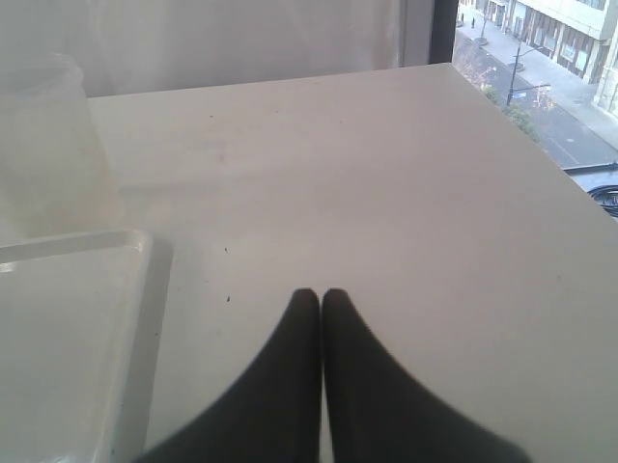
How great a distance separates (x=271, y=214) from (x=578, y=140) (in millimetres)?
1827

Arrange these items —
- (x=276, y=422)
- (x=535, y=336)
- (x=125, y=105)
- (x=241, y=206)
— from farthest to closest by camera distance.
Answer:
(x=125, y=105) → (x=241, y=206) → (x=535, y=336) → (x=276, y=422)

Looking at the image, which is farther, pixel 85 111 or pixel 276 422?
pixel 85 111

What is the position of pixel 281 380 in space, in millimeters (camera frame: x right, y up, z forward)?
(-4, -28, 77)

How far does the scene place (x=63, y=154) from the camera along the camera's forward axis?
15.73 inches

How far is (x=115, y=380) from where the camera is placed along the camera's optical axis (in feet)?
0.977

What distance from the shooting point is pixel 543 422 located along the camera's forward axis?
26.8cm

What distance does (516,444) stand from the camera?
0.259 metres

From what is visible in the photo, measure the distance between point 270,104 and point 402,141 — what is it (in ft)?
0.711

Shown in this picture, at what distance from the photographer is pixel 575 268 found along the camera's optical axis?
1.206 feet

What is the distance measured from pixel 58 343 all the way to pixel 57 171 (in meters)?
0.147

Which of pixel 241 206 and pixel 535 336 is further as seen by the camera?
pixel 241 206

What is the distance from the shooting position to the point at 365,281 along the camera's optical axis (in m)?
0.370

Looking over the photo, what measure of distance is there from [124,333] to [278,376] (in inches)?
11.31

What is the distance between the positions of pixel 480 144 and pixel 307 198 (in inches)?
8.63

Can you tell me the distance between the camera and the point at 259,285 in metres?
0.372

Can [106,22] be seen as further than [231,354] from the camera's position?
Yes

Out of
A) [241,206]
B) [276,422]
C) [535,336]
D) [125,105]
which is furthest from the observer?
[125,105]

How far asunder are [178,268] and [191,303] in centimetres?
4.5

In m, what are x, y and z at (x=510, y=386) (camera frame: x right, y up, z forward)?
(0.121, -0.107, 0.288)

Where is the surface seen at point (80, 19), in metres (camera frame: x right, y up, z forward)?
(-0.353, 0.293, 0.747)

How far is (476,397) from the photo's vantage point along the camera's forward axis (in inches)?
11.12

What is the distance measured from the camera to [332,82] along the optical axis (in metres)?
0.747
